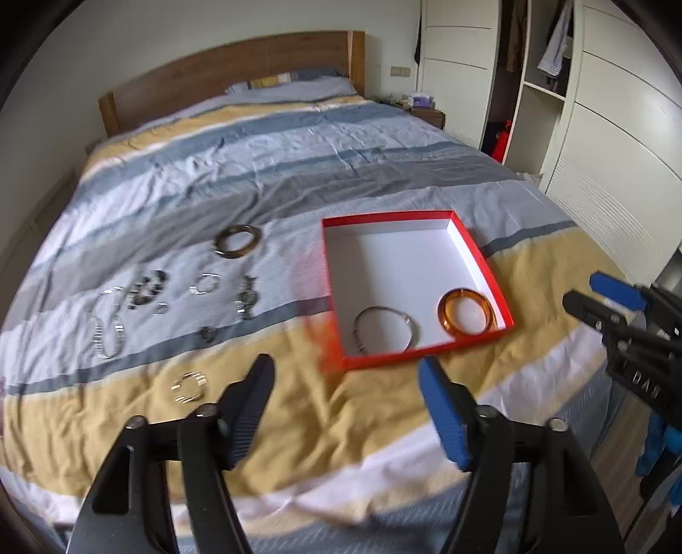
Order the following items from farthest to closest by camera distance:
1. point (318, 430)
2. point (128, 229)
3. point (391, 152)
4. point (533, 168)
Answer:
point (533, 168) → point (391, 152) → point (128, 229) → point (318, 430)

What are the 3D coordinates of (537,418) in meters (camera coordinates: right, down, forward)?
(0.210, 0.141, 0.206)

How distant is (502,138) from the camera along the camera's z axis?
1224 millimetres

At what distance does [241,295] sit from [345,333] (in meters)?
0.15

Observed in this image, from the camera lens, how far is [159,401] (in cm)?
22.2

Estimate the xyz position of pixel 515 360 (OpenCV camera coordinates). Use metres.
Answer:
(0.205, 0.085, 0.263)

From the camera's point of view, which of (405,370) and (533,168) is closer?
(405,370)

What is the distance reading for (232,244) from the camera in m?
0.39

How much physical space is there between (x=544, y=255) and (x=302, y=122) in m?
0.93

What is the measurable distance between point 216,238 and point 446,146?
0.70 metres

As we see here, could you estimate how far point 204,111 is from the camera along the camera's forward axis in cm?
100.2

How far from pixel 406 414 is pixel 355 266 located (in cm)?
20.1

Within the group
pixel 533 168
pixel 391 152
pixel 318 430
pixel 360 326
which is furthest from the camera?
pixel 533 168

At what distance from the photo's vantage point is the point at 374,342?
11.35 inches

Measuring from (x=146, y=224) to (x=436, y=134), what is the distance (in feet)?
2.96

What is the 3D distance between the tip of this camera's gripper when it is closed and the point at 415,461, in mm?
143

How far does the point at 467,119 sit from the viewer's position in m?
1.30

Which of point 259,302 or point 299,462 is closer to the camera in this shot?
point 299,462

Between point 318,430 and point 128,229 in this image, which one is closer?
point 318,430

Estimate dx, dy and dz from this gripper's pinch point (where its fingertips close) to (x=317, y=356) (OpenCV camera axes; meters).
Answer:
(-0.030, 0.034, 0.140)

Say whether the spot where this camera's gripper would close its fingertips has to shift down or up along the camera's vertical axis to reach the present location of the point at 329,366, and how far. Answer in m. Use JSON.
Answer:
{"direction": "down", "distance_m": 0.044}

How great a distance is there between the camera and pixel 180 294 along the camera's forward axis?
0.32m

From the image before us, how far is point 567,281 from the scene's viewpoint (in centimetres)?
32.9

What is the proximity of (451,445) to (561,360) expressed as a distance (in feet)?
1.00

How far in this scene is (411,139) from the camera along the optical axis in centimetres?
72.0

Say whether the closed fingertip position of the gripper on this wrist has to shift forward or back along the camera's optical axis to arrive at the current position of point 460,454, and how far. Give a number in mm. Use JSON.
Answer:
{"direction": "back", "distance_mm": 71}

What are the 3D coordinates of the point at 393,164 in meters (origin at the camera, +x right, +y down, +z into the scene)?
(0.113, -0.301, 0.571)
